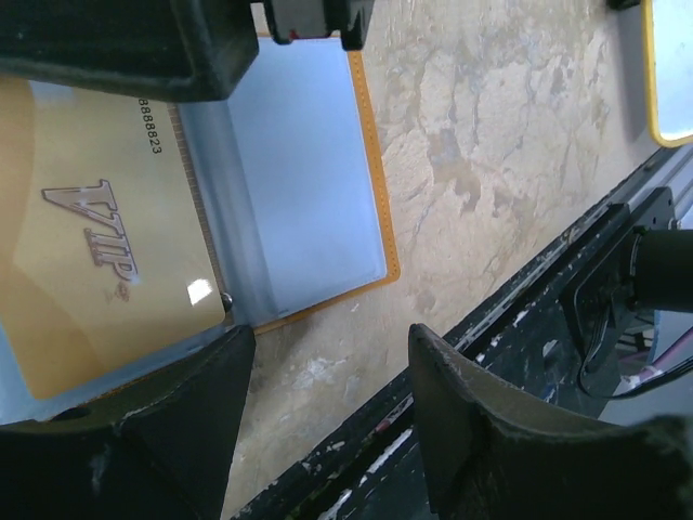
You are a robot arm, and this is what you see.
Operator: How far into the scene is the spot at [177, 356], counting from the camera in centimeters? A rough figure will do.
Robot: By my estimate, the spot at [177, 356] is 13 cm from the camera.
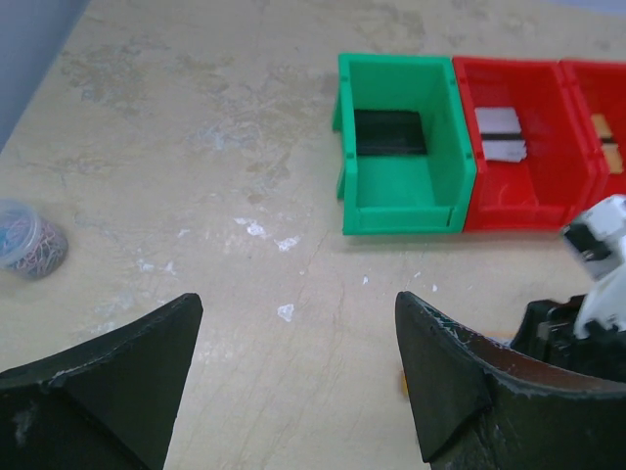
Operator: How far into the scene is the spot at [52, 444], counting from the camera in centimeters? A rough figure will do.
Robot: By my estimate, the spot at [52, 444] is 6 cm from the camera.
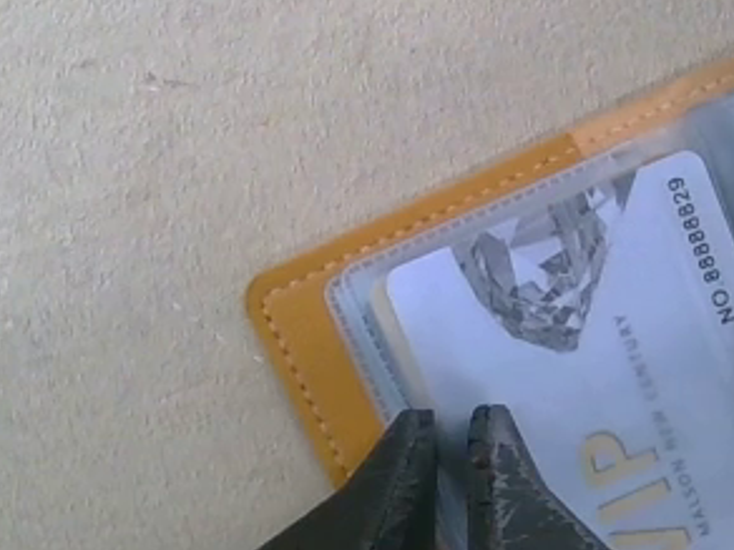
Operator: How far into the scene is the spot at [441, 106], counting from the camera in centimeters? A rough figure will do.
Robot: By my estimate, the spot at [441, 106] is 15 cm from the camera.
